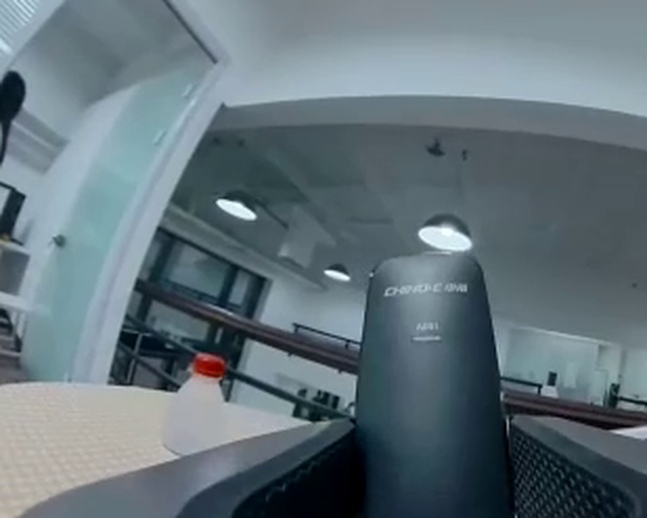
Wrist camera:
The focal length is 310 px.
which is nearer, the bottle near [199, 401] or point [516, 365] Should be the bottle near [199, 401].
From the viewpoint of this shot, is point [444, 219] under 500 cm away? Yes
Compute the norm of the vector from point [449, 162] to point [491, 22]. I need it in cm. They're about 225.9 cm apart.
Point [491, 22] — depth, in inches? 50.2 in, roughly.
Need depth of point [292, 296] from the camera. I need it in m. Its depth is about 6.986 m.
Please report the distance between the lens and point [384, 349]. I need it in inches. That's 4.1 in.
